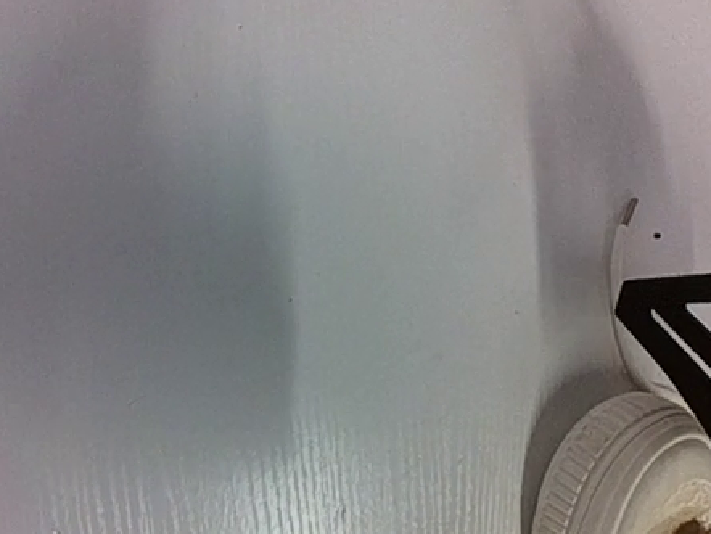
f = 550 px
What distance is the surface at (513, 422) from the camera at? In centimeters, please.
Around 21.6cm.
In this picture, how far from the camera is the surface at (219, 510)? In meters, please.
Around 0.180m.
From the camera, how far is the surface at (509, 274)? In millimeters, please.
Around 220mm.
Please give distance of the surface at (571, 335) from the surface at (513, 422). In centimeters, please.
Around 4.6cm.
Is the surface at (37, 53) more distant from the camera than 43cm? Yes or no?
No.
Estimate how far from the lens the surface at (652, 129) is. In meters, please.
Around 0.253m.
